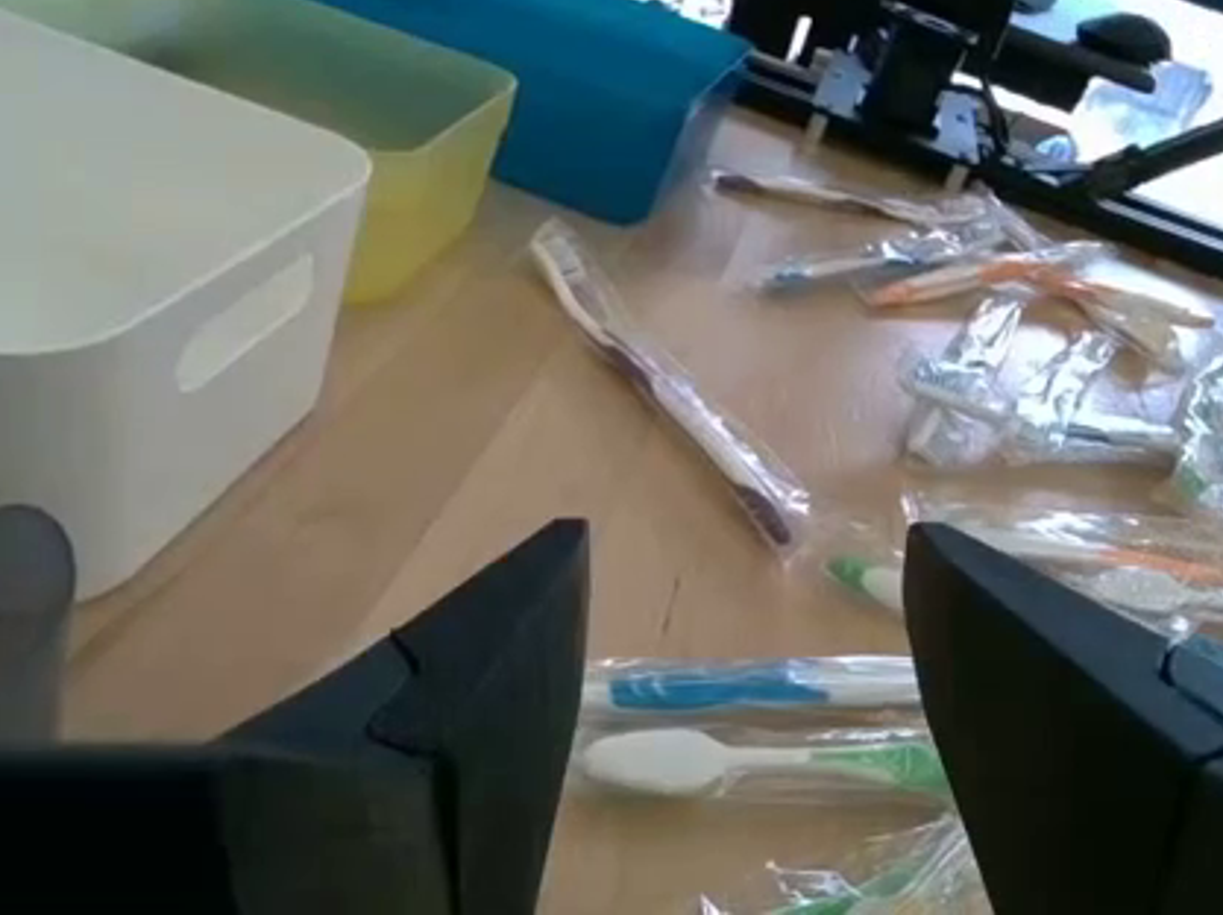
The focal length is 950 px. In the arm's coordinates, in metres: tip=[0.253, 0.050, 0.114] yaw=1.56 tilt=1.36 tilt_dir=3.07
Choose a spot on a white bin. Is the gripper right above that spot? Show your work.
White bin: at (4, 300)
Spot straight below the gripper: below the image
Gap right in the image ≈ -0.194 m
Gap up in the image ≈ 0.190 m
Image right, in the arm's axes = (cos(yaw), sin(yaw)) = (cos(1.56), sin(1.56)) = (0.011, 1.000)
Image up, in the arm's axes = (-sin(yaw), cos(yaw)) = (-1.000, 0.011)
Move = gap right * image right + gap up * image up = -0.194 * (0.011, 1.000) + 0.190 * (-1.000, 0.011) = (-0.192, -0.192) m
New position = tip + move = (0.253, 0.050) + (-0.192, -0.192) = (0.061, -0.142) m
Distance to move = sqrt((-0.192)^2 + (-0.192)^2) = 0.272 m
Lined up (within 0.02 m)? 0.272 >= 0.02, so no
